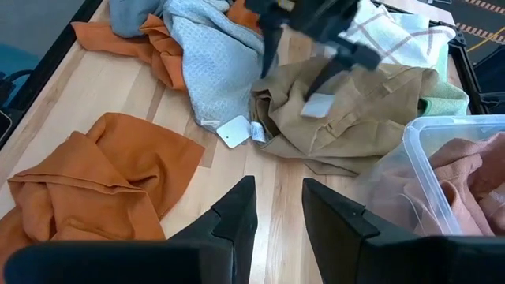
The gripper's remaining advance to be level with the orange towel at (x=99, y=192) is 5.0 inches.
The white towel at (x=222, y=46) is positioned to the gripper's left.
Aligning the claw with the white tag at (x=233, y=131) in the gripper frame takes 1.6 inches to the left and 2.2 inches down.
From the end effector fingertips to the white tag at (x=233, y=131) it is 10.2 inches.
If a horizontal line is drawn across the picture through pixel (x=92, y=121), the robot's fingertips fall below it.
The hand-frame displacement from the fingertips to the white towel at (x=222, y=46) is 2.2 inches to the left, 2.2 inches up and 11.3 inches forward.
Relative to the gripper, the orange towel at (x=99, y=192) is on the left.
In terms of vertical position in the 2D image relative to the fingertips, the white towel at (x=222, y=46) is further up.
